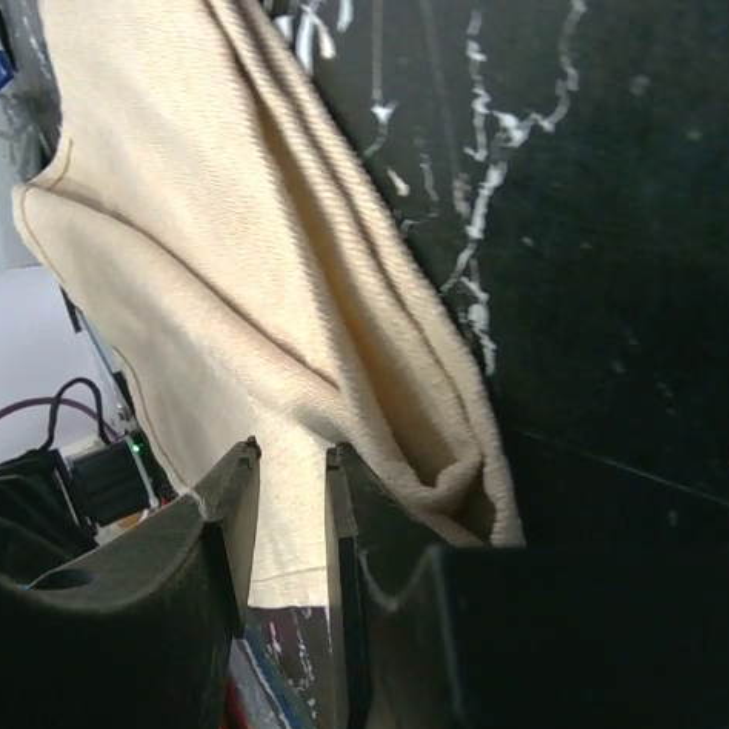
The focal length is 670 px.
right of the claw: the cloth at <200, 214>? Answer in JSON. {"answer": false}
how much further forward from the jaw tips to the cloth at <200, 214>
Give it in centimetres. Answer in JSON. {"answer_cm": 6}
